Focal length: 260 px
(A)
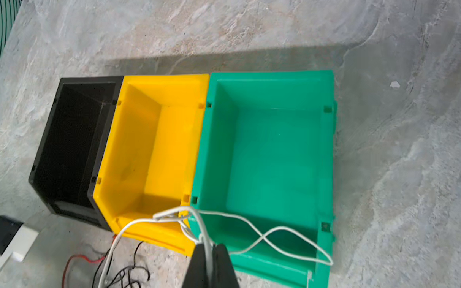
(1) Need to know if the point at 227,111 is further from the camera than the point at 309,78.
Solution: Yep.
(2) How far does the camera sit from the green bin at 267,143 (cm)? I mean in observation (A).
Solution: ~31.3 cm.
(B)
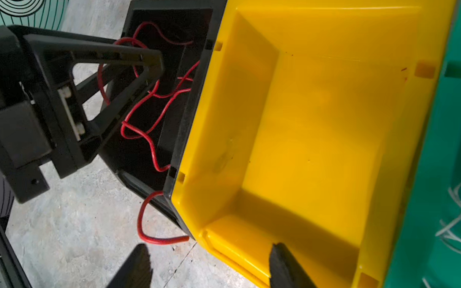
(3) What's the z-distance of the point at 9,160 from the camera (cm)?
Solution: ~10.9 cm.
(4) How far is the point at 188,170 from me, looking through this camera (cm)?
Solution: ~17.5 cm.
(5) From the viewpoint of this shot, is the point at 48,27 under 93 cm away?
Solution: Yep.
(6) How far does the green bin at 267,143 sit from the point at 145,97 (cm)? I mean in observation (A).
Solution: ~17.0 cm.
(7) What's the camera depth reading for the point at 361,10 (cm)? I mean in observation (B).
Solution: ~12.8 cm.
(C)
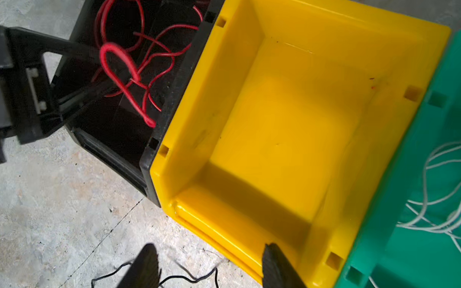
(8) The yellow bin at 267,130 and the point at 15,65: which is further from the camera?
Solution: The yellow bin at 267,130.
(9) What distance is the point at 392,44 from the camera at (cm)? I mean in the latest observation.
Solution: ~14.8 cm.
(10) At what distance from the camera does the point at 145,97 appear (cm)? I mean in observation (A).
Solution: ~33.6 cm.
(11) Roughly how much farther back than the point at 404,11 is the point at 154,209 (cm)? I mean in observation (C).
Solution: ~6.1 cm.
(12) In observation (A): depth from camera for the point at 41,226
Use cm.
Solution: ~40.6 cm.
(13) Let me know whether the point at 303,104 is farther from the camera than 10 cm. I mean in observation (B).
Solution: Yep.
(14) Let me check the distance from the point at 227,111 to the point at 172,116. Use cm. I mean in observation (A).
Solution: ~10.4 cm.
